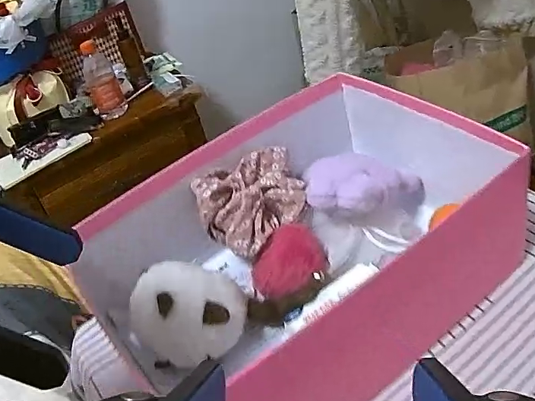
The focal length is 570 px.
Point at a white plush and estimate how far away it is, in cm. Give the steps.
Position in the image: (188, 313)
Opposite edges: (129, 307), (245, 326)
Size in the image = √((245 − 129)² + (326 − 307)²) = 118 px
Actual size ≈ 8.2 cm
Depth = focal length × actual size ÷ size in the image = 570 × 8.2 ÷ 118 = 39.6 cm
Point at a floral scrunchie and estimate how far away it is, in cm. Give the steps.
Position in the image: (249, 203)
Opposite edges: (205, 228), (302, 180)
Size in the image = √((302 − 205)² + (228 − 180)²) = 108 px
Actual size ≈ 8.3 cm
Depth = focal length × actual size ÷ size in the image = 570 × 8.3 ÷ 108 = 43.8 cm
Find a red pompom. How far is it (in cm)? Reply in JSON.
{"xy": [291, 256], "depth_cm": 41.5}
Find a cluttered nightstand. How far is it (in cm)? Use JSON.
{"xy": [112, 161], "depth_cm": 108.6}
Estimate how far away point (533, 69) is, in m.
1.26
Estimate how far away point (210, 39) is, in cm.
144.3
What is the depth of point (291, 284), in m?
0.41
